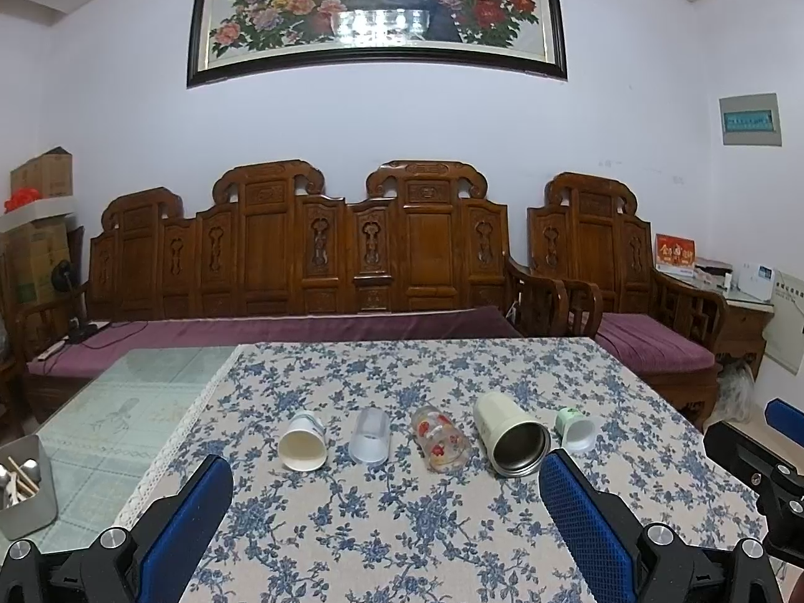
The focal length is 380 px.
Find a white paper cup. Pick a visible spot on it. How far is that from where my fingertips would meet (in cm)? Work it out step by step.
Where the fingertips would meet: pixel (386, 447), depth ≈ 13.1 cm
White paper cup: pixel (302, 451), depth ≈ 53.6 cm
Forward = object depth - fingertip depth = 53.6 - 13.1 = 40.5 cm
Right of the fingertips ≈ -12.4 cm
Down from the fingertips ≈ 11.7 cm
Straight-line distance = √(forward² + right² + down²) = √(40.5² + (-12.4)² + 11.7²) = 43.9 cm
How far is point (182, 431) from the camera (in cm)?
61.7
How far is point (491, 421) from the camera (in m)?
0.536
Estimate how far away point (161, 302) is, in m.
1.638
